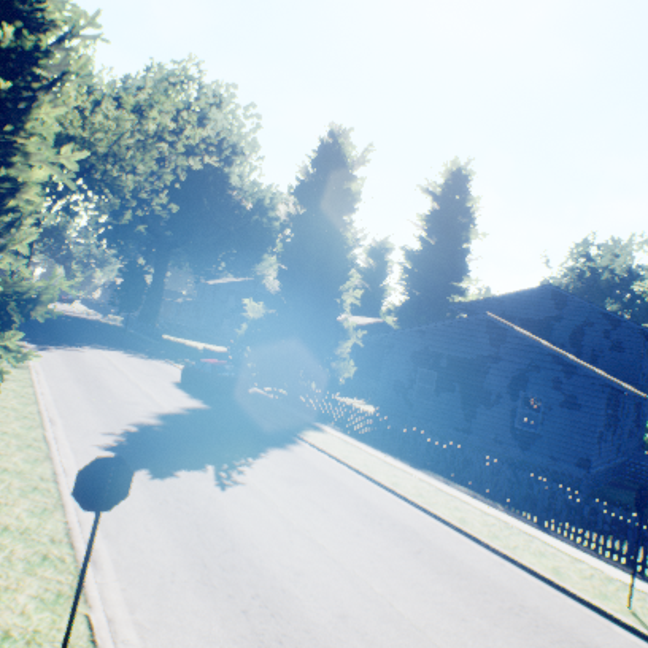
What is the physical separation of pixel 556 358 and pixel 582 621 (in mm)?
14078

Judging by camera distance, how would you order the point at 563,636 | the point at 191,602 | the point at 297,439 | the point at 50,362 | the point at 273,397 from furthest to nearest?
the point at 273,397 → the point at 50,362 → the point at 297,439 → the point at 563,636 → the point at 191,602

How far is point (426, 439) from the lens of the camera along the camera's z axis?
1935 cm

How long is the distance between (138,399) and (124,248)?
49.6 metres

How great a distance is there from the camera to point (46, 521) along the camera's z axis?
338 inches

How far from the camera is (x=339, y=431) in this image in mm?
22873

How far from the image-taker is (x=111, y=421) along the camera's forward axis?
16260mm

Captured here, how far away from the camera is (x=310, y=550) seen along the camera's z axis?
10019 millimetres

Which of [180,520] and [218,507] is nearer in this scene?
[180,520]

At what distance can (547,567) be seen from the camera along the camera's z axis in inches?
458

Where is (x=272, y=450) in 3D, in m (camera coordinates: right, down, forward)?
(-1.70, 4.07, 17.16)

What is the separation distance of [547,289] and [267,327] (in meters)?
17.9

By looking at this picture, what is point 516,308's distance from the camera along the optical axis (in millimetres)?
33163

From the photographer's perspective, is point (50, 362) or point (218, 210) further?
point (218, 210)

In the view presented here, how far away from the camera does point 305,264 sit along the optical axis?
87.9ft

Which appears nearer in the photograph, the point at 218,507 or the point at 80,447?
the point at 218,507

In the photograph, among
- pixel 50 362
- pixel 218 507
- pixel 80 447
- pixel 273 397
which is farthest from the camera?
pixel 273 397

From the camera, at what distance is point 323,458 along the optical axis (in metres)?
17.7

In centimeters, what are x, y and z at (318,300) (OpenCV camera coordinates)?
(-31, -138, 2812)

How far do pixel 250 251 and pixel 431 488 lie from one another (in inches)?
1814

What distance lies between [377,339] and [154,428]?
45.5ft

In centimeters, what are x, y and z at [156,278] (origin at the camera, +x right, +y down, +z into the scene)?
(-2064, -579, 6232)

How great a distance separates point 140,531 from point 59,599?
2606 mm
